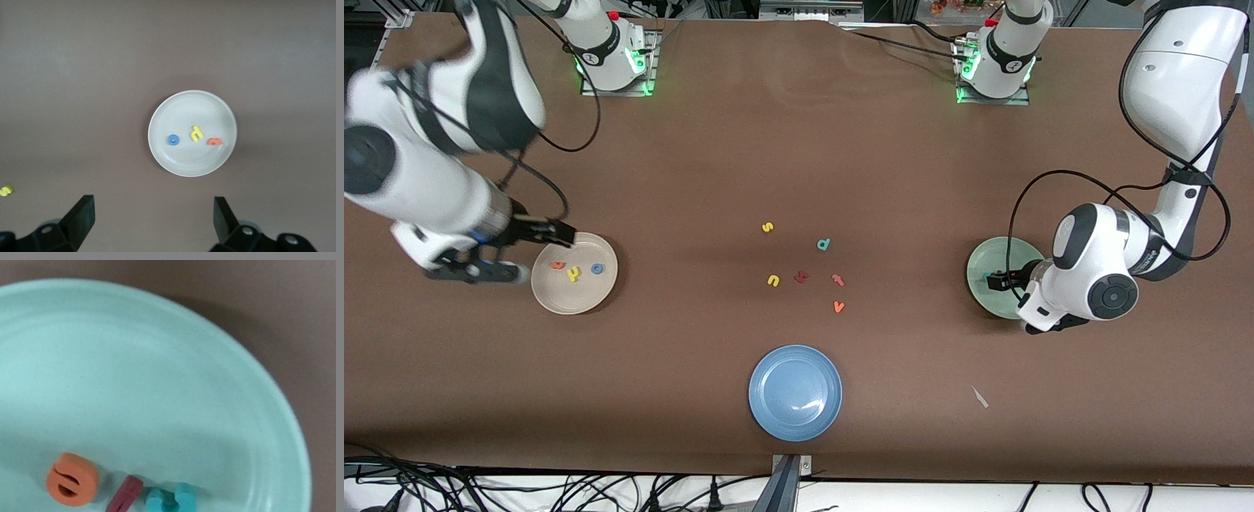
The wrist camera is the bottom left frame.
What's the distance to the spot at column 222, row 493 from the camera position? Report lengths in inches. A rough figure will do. Somewhere near 8 inches.
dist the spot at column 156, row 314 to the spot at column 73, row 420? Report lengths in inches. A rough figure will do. Just about 3 inches.
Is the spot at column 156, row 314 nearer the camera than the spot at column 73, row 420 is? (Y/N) Y
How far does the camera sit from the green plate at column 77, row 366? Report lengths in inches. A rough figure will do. Around 7 inches.
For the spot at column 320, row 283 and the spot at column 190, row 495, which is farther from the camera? the spot at column 190, row 495
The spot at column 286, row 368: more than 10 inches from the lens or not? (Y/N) N
